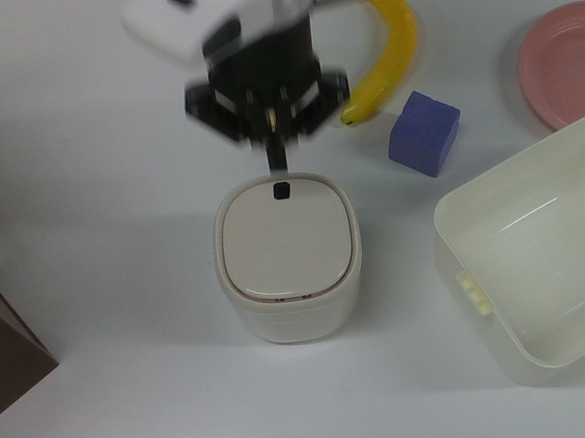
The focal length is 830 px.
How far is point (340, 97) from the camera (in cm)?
63.6
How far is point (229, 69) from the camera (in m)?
0.574
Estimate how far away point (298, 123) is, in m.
0.666
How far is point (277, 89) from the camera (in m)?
0.621
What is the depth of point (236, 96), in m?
0.623
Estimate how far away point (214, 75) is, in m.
0.607
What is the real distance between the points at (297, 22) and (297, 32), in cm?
0.7
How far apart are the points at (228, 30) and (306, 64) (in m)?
0.095
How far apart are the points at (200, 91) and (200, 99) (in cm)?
0.6
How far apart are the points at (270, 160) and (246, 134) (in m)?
0.034
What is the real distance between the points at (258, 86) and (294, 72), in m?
0.028
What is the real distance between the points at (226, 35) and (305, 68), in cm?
9.5
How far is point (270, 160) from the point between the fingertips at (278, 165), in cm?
2.5
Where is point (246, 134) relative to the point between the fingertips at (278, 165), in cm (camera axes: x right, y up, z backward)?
-1.9, 2.4, 4.7
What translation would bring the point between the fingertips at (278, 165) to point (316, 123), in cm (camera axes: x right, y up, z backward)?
3.7, 3.1, 5.3
